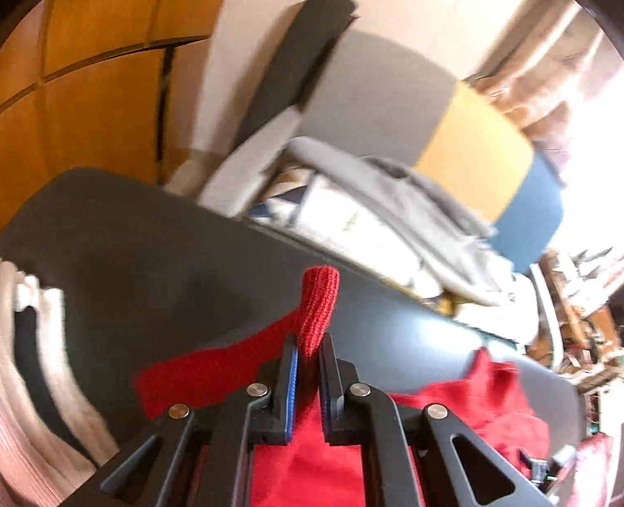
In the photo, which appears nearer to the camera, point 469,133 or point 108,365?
point 108,365

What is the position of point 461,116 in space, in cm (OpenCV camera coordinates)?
(45.4, -42.7, 59.2)

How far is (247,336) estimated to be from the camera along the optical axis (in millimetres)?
251

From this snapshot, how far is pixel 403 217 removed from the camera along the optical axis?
60.3cm

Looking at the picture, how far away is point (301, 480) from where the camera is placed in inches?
6.56

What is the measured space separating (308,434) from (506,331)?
827 millimetres

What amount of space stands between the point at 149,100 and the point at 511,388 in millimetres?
1158

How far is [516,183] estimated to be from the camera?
25.71 inches

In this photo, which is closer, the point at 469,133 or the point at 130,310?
the point at 130,310

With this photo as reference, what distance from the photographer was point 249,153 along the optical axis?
0.47 metres

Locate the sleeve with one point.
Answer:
[214, 368]

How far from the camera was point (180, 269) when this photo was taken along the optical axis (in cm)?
26.7

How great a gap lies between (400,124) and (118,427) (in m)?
0.87

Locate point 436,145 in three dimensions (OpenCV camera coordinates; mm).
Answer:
(380, -339, 661)

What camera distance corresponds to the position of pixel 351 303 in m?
0.33

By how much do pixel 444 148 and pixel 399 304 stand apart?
0.58m

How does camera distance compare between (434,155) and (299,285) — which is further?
(434,155)

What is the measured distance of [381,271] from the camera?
1.864ft
